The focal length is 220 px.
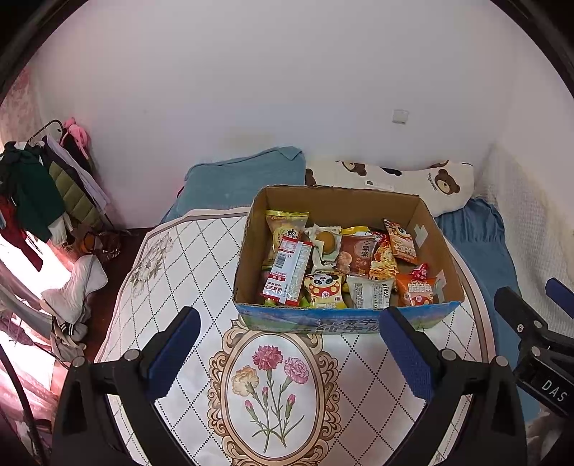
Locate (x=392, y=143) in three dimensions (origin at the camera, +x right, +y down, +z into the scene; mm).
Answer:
(567, -545, 1030)

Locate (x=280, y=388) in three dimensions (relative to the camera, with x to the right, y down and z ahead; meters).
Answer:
(-0.013, 0.226, 0.290)

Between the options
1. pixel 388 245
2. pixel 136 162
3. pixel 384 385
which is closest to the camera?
pixel 384 385

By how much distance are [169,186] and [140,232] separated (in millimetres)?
681

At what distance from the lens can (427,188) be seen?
0.96 metres

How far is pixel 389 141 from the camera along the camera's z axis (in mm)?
1027

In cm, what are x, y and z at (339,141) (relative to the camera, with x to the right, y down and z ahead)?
(26.8, -54.4, 107.7)

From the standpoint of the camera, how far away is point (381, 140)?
3.374ft

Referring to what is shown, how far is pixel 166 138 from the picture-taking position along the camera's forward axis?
42.27 inches

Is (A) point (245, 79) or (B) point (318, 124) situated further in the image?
(B) point (318, 124)

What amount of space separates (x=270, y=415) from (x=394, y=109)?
49.93 inches

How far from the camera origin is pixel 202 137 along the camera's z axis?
3.565ft

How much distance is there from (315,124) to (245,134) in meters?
0.38

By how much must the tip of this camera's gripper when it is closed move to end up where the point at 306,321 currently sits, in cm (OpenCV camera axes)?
(2.3, 7.0, 15.3)

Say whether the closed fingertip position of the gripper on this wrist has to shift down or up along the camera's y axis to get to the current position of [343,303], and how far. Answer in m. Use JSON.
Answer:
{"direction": "down", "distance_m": 0.058}

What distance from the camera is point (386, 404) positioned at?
0.824 ft

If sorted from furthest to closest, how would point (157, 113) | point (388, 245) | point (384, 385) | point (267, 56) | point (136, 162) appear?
point (136, 162), point (157, 113), point (267, 56), point (388, 245), point (384, 385)

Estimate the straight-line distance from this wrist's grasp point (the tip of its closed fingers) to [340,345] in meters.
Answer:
0.25

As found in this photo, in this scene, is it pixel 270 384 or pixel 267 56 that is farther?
pixel 267 56

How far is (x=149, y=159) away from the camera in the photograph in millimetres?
1172

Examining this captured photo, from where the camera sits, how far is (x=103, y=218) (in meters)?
1.49

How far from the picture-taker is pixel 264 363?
1.034 ft

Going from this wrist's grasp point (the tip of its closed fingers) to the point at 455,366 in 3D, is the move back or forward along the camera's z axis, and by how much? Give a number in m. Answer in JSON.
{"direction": "back", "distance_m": 0.076}

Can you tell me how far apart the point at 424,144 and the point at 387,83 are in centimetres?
41.5

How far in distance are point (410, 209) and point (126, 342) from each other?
25.77 inches

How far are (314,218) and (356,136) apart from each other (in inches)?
32.72

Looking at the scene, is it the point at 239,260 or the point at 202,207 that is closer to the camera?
the point at 239,260
